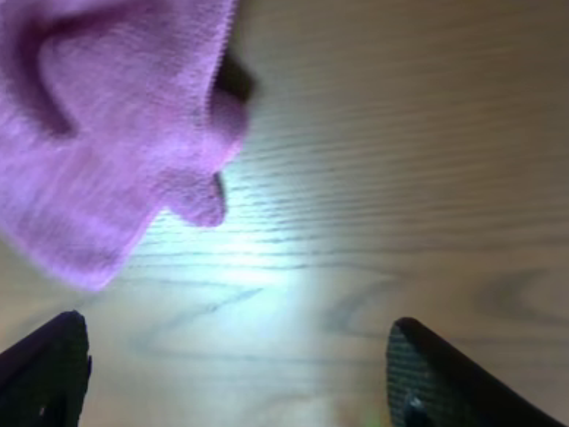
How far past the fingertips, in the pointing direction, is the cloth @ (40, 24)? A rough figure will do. around 0.17 m
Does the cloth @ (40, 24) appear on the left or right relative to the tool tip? left
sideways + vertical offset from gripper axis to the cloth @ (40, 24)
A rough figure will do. left 0.10 m; up 0.04 m
